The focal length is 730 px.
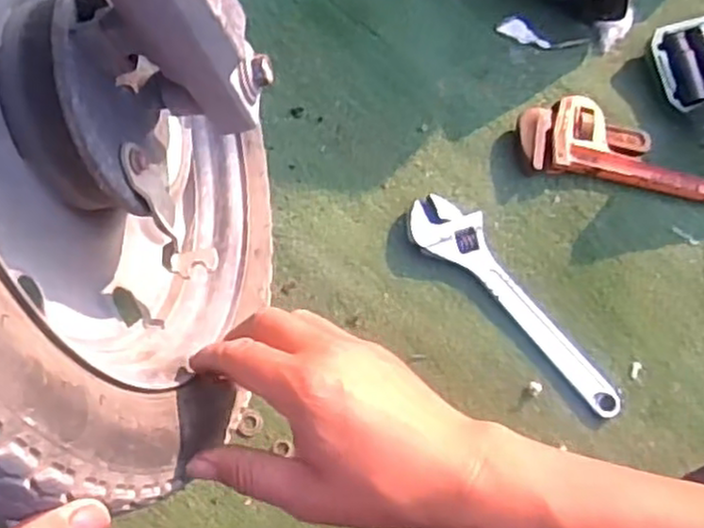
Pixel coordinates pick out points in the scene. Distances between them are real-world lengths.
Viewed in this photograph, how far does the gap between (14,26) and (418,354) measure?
475 mm

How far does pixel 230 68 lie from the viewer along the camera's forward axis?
0.354 metres

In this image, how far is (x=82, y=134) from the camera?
0.342 m

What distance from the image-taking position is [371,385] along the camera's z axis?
35.7cm

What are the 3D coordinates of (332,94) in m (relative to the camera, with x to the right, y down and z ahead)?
(-0.024, -0.176, 0.790)

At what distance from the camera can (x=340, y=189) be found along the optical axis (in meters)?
0.763

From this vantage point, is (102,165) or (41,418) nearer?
(41,418)

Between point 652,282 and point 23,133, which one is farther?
point 652,282

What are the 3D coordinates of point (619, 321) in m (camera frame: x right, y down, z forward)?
(0.276, 0.064, 0.778)

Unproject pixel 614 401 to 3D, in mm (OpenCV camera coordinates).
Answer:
(263, 141, 745)

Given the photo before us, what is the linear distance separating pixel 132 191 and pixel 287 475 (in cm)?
16.6

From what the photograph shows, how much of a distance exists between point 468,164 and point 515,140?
2.22 inches

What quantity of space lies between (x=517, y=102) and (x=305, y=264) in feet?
0.980

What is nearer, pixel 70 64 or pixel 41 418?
pixel 41 418

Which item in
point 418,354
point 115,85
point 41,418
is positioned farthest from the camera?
point 418,354

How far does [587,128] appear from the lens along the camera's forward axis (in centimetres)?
80.7

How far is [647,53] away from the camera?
0.869m

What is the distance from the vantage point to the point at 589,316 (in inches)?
30.46

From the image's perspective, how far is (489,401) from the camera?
73.0 centimetres

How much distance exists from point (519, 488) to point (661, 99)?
2.111 ft

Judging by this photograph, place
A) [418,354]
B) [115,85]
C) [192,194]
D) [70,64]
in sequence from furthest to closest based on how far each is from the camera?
[418,354] → [192,194] → [115,85] → [70,64]

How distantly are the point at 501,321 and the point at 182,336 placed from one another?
0.389 meters

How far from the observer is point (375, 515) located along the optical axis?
34.4 centimetres
